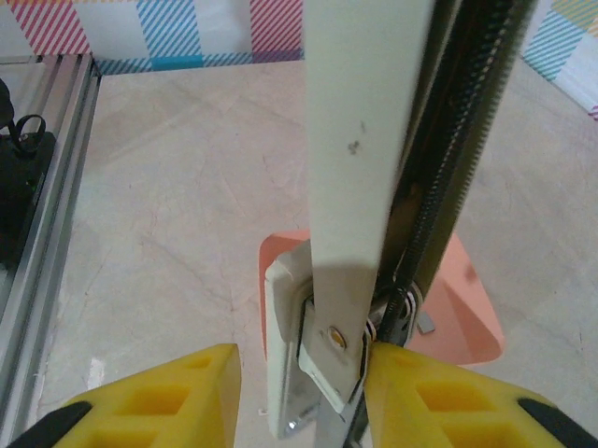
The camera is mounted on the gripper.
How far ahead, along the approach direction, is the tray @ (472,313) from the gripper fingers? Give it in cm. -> Something like 17.8 centimeters.
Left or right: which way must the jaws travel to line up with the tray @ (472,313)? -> Hmm, right.
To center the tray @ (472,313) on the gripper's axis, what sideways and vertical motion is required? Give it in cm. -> Move the gripper 14.8 centimeters right and 13.1 centimeters down.
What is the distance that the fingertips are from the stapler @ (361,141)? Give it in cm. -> approx 6.3 centimeters
